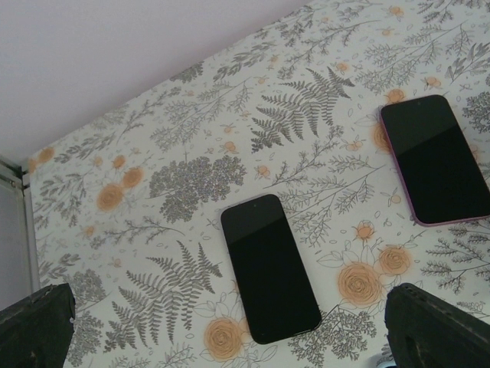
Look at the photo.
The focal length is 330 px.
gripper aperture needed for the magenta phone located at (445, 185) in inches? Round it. about 3 in
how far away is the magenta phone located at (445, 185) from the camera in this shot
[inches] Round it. about 13 in
